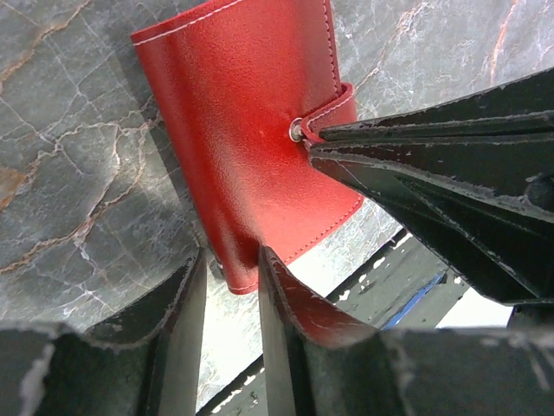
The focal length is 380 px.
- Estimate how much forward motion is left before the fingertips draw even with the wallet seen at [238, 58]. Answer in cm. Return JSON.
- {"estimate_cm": 3.4}
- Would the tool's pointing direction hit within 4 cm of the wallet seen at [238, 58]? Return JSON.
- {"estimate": false}
